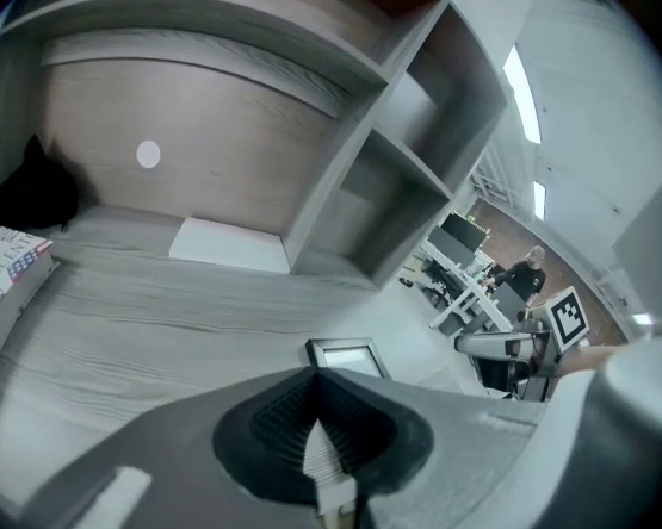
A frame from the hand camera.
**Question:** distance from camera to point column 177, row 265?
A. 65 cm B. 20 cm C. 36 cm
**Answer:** B. 20 cm

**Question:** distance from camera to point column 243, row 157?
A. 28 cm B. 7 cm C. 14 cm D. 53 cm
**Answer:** A. 28 cm

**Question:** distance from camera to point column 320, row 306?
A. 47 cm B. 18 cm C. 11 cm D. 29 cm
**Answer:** D. 29 cm

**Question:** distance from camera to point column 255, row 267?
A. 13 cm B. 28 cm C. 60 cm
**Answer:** B. 28 cm

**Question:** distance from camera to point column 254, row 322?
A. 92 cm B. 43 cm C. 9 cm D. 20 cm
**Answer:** D. 20 cm

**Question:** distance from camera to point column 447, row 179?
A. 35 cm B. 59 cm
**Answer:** A. 35 cm

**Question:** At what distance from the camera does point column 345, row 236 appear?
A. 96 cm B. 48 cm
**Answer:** B. 48 cm

